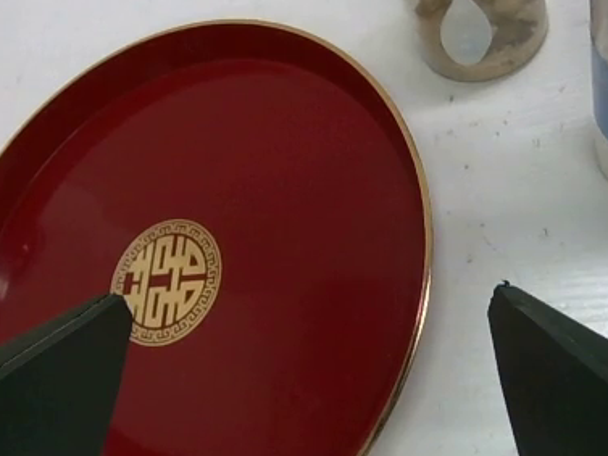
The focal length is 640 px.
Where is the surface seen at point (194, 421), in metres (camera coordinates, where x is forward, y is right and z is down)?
(0.304, -0.052, 0.092)

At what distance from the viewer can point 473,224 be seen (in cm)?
28.8

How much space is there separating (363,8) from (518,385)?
0.285 meters

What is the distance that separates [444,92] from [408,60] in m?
0.031

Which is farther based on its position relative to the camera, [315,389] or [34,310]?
[34,310]

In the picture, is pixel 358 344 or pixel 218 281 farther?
pixel 218 281

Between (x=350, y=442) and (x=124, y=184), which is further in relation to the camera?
(x=124, y=184)

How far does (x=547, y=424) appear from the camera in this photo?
10.8cm

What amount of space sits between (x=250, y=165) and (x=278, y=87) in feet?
0.162

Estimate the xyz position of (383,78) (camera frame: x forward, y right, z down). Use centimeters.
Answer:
(33.9, 4.2, -8.1)

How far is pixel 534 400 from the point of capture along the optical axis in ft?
0.377

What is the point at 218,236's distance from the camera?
339 mm

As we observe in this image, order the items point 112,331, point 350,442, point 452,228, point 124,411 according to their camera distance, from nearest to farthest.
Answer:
point 112,331 → point 350,442 → point 452,228 → point 124,411

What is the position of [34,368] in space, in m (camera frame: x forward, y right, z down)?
(0.105, -0.044, 0.023)

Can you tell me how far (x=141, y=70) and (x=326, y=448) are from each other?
259 mm

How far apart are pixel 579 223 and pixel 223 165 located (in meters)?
0.189

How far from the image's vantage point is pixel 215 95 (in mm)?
380

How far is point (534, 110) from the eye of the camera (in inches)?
11.65

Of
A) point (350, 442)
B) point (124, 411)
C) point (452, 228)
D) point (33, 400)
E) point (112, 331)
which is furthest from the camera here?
point (124, 411)

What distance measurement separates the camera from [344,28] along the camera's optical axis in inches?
14.30

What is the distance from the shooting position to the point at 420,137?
31.6cm

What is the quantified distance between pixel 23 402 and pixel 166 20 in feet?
1.222

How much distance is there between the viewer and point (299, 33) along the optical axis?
0.339 m
